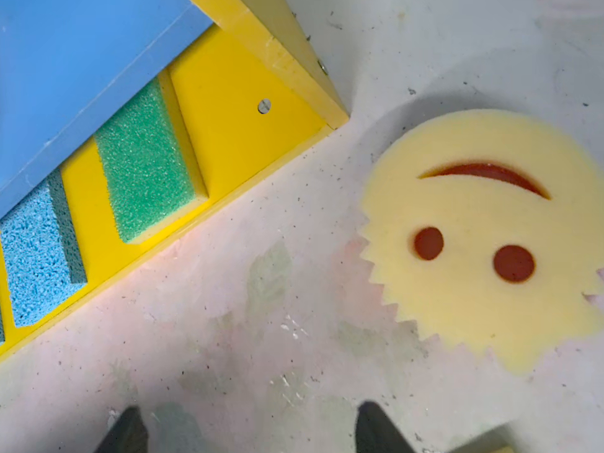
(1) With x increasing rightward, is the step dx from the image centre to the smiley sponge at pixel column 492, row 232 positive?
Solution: yes
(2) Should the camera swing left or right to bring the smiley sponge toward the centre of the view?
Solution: right
